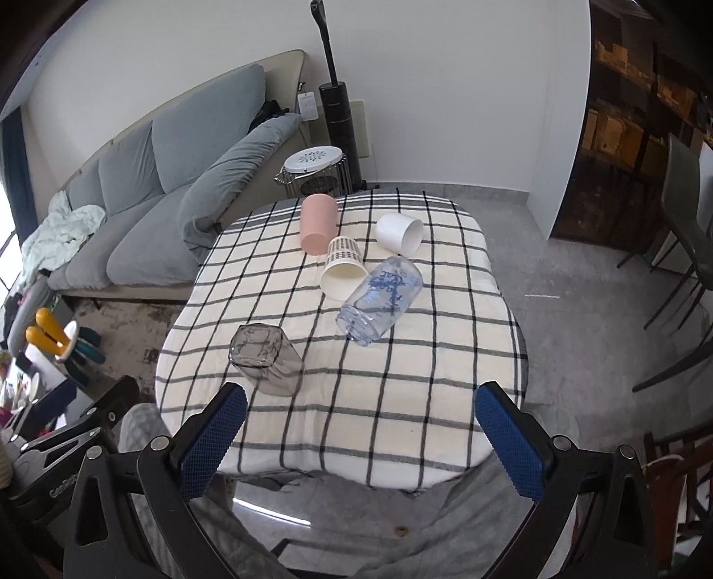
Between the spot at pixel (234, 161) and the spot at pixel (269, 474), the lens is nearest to the spot at pixel (269, 474).
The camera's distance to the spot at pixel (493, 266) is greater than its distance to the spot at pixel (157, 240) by 11.5 inches.
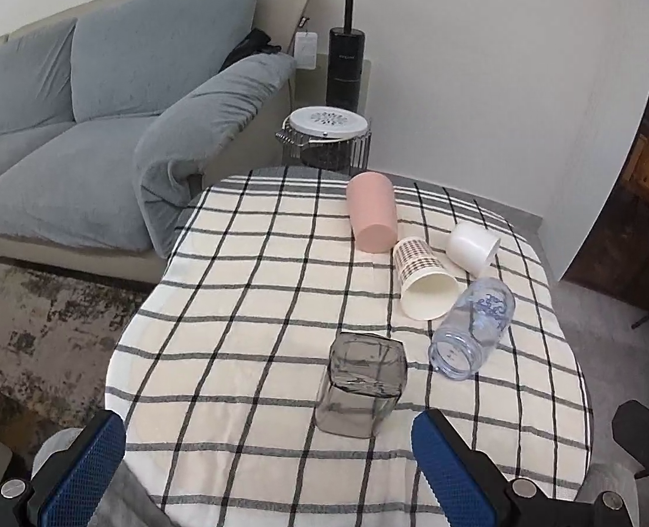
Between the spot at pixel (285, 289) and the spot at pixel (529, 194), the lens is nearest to the spot at pixel (285, 289).
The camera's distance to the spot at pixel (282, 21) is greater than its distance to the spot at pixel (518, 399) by 25.2 inches.
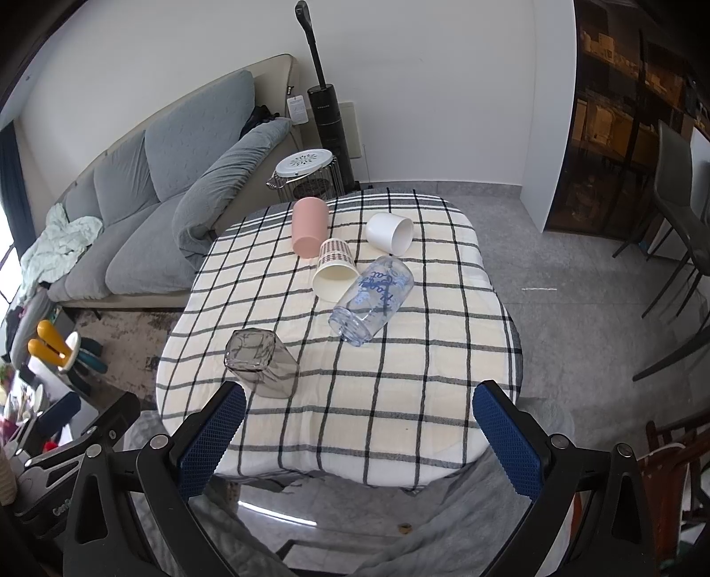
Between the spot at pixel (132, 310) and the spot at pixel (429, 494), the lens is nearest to the spot at pixel (429, 494).
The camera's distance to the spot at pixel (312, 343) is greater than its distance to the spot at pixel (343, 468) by 4.3 inches.
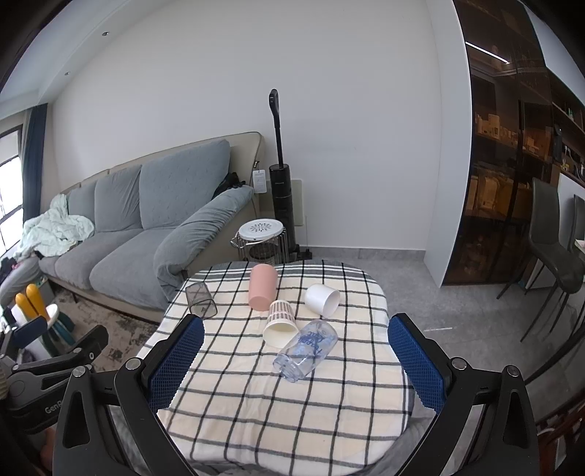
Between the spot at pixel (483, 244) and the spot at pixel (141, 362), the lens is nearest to the spot at pixel (141, 362).
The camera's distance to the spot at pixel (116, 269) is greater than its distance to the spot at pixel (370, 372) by 19.3 inches.
